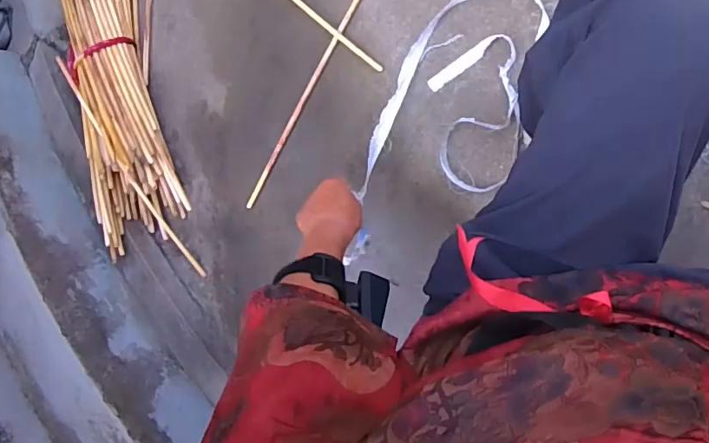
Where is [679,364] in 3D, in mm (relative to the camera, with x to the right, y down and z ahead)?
(163, 84, 237)

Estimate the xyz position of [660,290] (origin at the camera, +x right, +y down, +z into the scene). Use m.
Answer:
(0.205, 0.056, 0.324)

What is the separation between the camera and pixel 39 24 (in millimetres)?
1029

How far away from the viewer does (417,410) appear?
0.23 metres

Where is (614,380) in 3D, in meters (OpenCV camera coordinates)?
(0.114, 0.079, 0.219)

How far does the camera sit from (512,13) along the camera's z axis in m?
0.67

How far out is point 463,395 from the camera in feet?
0.77

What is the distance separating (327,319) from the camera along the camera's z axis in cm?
36.1

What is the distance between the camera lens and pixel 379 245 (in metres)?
0.84

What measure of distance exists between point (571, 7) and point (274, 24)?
1.914ft

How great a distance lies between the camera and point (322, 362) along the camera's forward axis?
0.984 ft

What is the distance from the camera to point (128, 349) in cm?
89.8

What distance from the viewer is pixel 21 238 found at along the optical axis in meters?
0.84
